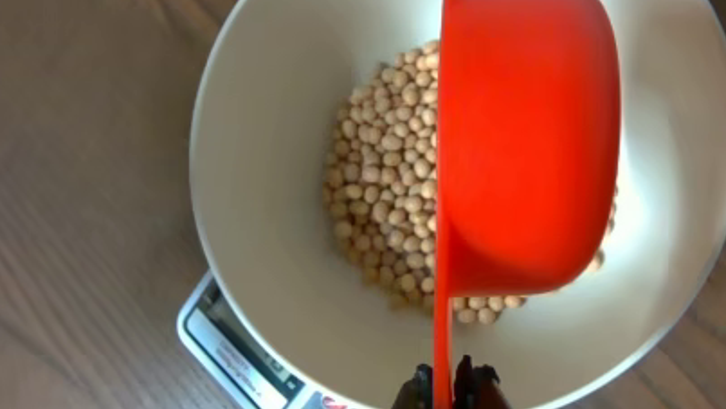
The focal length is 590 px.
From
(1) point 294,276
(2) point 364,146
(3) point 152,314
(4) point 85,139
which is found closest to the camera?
(1) point 294,276

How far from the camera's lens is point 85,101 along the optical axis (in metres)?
0.358

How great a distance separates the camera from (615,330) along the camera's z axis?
0.166 meters

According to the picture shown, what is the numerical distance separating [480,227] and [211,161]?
13.4 cm

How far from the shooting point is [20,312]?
1.168 feet

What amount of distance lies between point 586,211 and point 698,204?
3.48 inches

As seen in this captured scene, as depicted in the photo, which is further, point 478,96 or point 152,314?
point 152,314

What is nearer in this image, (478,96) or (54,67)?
(478,96)

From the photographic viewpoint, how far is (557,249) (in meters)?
0.092

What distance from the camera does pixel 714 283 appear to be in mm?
230

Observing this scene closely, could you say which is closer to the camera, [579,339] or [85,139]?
[579,339]

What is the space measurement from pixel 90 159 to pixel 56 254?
5.7 centimetres

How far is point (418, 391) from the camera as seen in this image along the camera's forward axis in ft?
0.298

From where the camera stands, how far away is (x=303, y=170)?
23.9cm

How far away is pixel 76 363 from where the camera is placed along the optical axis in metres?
0.339

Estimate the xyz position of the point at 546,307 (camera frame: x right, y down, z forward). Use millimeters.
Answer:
(68, 38, 210)

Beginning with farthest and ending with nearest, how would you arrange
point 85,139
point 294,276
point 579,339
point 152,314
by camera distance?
point 85,139 > point 152,314 > point 294,276 > point 579,339

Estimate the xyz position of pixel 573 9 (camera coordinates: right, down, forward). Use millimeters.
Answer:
(36, -33, 97)

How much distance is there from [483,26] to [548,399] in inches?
4.18

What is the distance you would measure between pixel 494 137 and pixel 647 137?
13.1cm

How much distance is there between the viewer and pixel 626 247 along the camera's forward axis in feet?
0.655

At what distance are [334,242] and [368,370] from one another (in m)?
0.066

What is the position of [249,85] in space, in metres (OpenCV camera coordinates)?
(-0.039, -0.042, 0.213)
